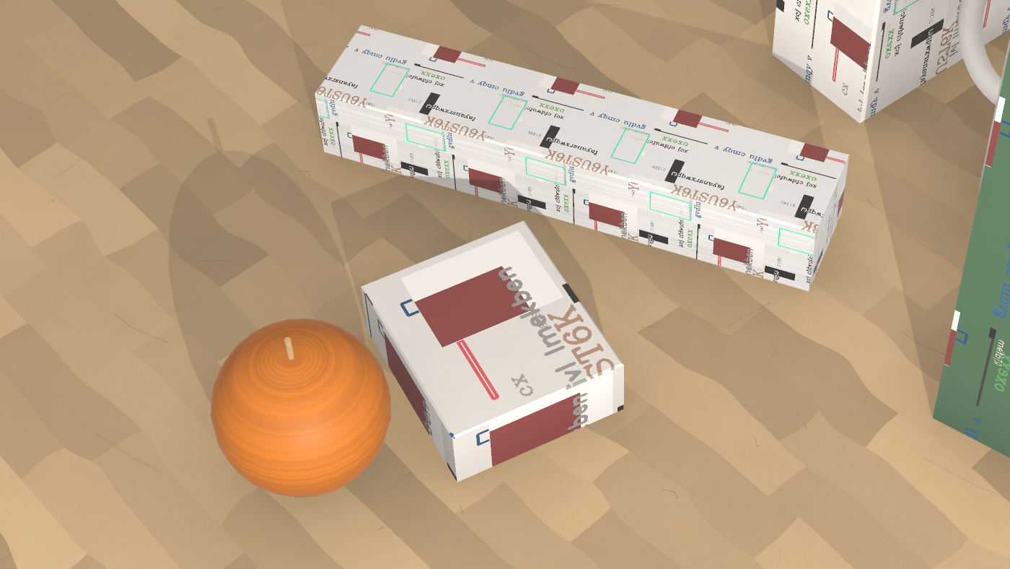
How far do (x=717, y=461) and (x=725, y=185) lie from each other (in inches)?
4.49

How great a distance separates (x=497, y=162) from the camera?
0.831 metres

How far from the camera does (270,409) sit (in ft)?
2.350

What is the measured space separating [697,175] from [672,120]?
0.032m

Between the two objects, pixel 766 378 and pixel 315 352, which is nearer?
pixel 315 352

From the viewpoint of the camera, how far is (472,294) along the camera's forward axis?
781 mm

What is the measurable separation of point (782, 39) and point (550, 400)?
23.0cm

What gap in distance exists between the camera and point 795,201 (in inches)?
31.28

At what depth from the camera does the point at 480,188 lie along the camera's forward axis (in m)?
0.848

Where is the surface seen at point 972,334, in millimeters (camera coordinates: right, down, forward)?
(169, 18, 722)

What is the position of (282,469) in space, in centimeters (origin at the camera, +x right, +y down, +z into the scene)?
(-8.0, 6.7, 72.3)

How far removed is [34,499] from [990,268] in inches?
14.39

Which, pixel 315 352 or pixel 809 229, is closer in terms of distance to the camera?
pixel 315 352

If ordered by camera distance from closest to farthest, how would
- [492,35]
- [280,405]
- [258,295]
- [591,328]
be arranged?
1. [280,405]
2. [591,328]
3. [258,295]
4. [492,35]

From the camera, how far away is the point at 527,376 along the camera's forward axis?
2.475 ft

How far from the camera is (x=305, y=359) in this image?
0.724 meters

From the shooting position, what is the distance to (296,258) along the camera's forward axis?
32.92 inches
